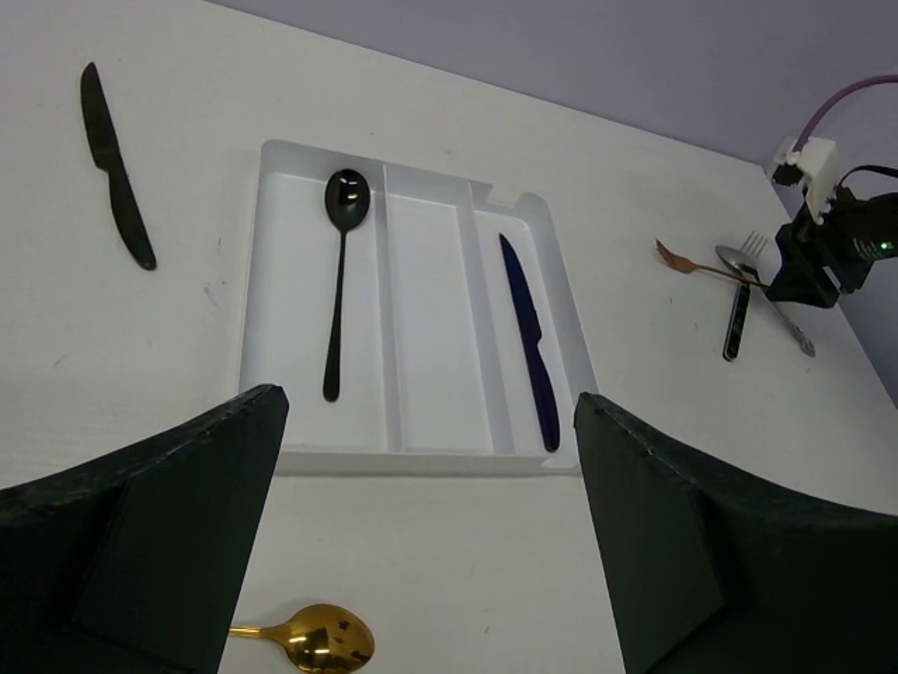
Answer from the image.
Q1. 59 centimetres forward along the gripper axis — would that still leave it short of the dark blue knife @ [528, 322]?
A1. no

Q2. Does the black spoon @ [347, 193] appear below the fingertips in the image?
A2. No.

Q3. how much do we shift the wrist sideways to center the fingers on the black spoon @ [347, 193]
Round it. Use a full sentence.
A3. Lining my fingers up with the black spoon @ [347, 193] takes a sideways move of 8 centimetres left.

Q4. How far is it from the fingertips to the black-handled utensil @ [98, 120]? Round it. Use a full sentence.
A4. The black-handled utensil @ [98, 120] is located 43 centimetres from the end effector's fingertips.

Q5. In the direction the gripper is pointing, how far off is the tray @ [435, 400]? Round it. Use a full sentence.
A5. Measured along the approach axis, the fingertips are short of the tray by 14 centimetres.

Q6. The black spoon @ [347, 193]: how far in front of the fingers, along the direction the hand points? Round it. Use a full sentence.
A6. The axial distance from the jaws to the black spoon @ [347, 193] is 30 centimetres.

